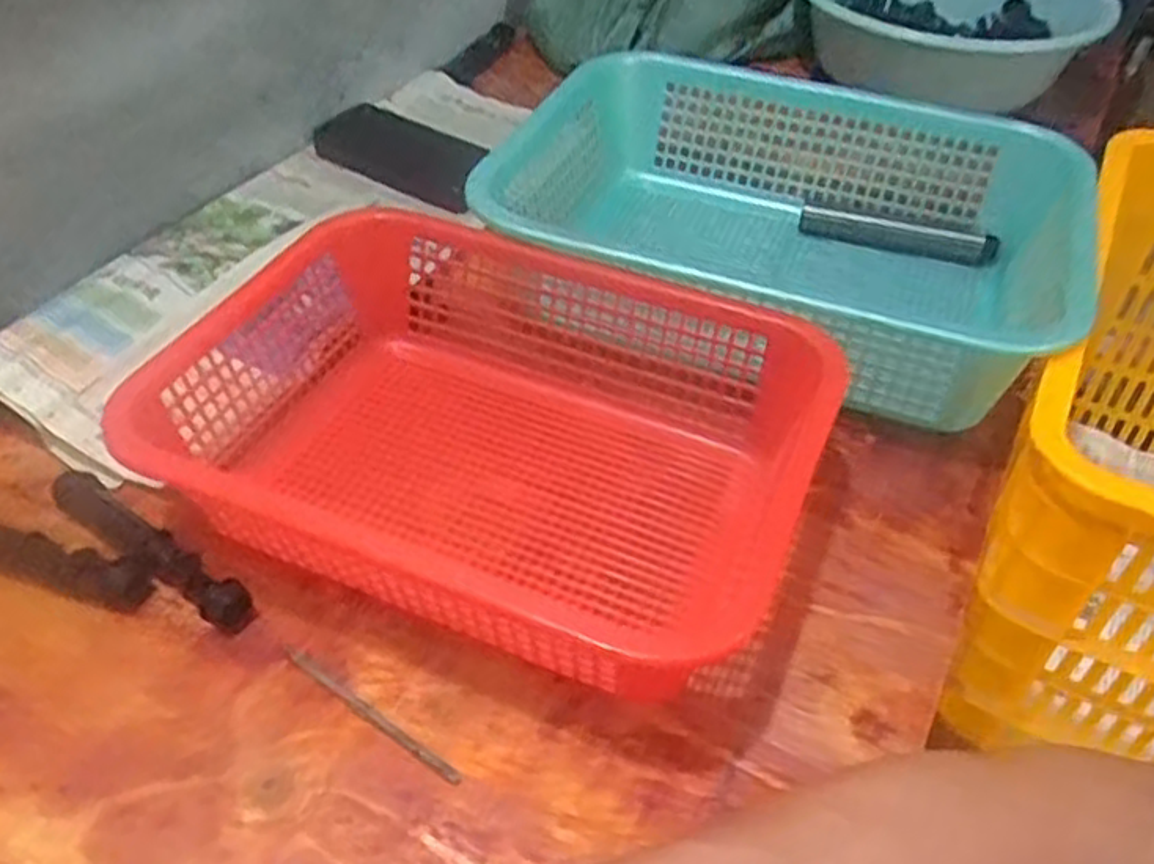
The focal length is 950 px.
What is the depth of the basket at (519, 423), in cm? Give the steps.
Edges: (135, 371), (778, 591)
True size across the line of sight: about 37.9 cm
Apparent size = sqrt((778 - 135)^2 + (591 - 371)^2) = 680 px
Depth = focal length * true size / apparent size = 950 * 37.9 / 680 = 52.9 cm
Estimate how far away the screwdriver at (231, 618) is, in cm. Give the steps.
Edges: (57, 478), (462, 779)
True size across the line of sight: about 25.7 cm
Apparent size = sqrt((462 - 57)^2 + (779 - 478)^2) = 505 px
Depth = focal length * true size / apparent size = 950 * 25.7 / 505 = 48.3 cm
